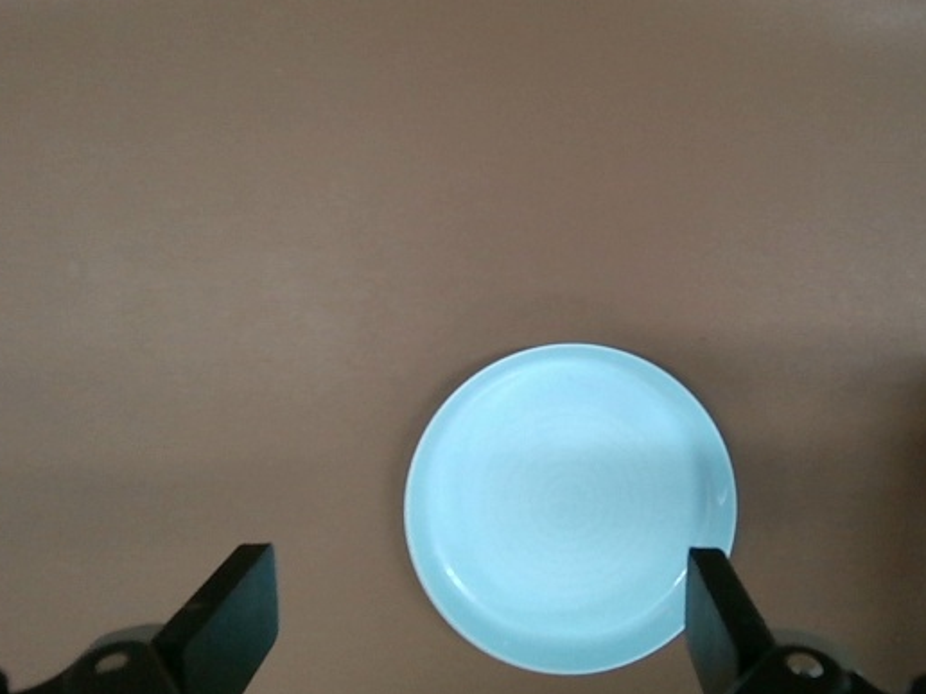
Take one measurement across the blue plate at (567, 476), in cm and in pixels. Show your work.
Actual size: about 18.6 cm
Opposite edges: (482, 648), (652, 365)
Apparent size = sqrt((652 - 482)^2 + (648 - 365)^2) = 330 px
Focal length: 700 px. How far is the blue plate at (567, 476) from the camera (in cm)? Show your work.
Depth = focal length * actual size / apparent size = 700 * 18.6 / 330 = 39.5 cm
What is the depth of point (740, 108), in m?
0.41
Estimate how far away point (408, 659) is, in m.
0.40
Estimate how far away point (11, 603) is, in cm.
39.8
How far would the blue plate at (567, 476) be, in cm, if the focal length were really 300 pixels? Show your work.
Depth = focal length * actual size / apparent size = 300 * 18.6 / 330 = 16.9 cm
